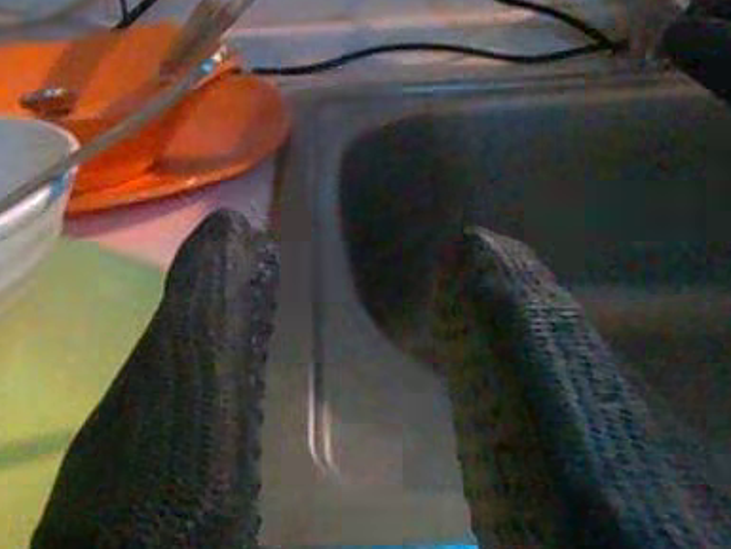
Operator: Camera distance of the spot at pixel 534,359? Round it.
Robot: 7 centimetres.
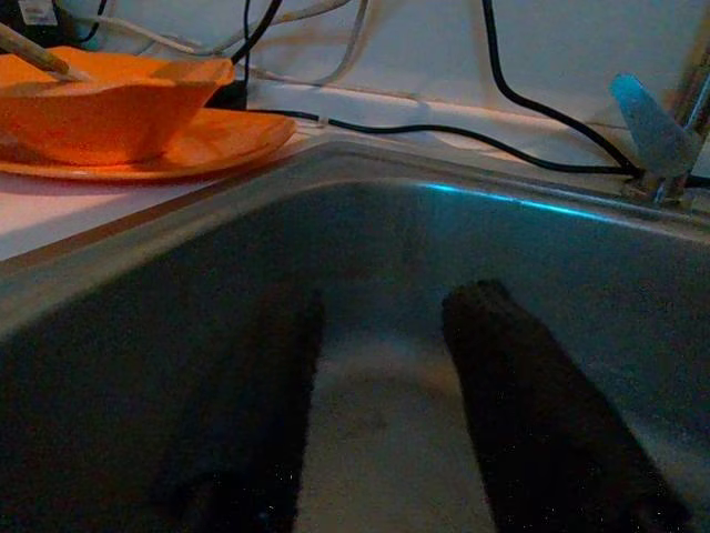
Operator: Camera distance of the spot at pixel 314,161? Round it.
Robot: 35 centimetres.
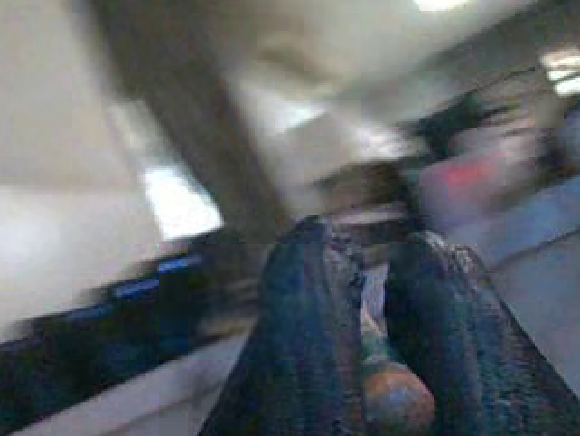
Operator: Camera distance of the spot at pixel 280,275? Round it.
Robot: 8 centimetres.
